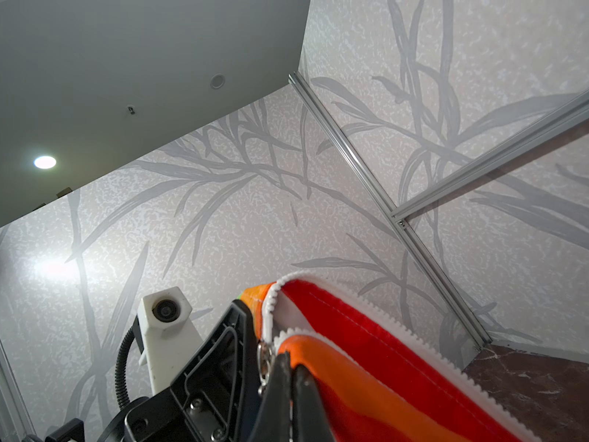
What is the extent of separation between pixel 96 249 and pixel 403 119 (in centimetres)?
83.6

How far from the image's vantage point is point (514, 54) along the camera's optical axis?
1.239 ft

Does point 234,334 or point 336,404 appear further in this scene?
point 234,334

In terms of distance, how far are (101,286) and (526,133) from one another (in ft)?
3.001

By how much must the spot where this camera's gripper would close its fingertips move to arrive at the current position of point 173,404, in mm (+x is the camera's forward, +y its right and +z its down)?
(54, -70, 53)

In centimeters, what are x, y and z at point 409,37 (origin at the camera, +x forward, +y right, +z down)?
(49.1, 22.2, -33.3)

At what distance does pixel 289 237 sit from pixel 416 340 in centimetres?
62.2

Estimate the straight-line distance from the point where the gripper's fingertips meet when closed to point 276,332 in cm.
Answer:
1.4

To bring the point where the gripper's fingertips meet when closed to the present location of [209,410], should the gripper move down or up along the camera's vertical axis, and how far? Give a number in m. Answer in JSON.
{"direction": "down", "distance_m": 0.052}

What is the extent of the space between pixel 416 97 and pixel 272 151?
41.4cm

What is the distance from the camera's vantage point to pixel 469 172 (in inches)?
18.95

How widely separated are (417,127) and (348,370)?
1.985 ft

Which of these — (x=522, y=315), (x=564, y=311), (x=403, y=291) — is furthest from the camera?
(x=403, y=291)

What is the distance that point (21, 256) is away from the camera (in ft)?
2.018

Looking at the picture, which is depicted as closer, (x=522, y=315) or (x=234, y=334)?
(x=234, y=334)

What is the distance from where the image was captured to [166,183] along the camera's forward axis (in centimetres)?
71.3

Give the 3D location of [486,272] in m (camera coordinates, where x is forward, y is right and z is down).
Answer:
(0.602, 0.455, 0.115)

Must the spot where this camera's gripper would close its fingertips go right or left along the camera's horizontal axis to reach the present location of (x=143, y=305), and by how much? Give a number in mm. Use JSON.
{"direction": "left", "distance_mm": 118}

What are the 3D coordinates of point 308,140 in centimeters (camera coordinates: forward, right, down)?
(81.2, 4.3, -24.4)

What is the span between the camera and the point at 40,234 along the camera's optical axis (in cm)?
63.4

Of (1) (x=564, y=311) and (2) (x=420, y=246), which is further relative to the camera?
(2) (x=420, y=246)

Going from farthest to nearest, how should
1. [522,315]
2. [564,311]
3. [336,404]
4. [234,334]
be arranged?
1. [522,315]
2. [564,311]
3. [234,334]
4. [336,404]

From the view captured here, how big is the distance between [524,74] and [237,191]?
634 millimetres

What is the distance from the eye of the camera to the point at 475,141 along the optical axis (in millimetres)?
483

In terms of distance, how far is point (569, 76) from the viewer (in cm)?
34.4

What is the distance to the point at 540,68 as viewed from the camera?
36.3cm

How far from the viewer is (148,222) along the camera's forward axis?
680mm
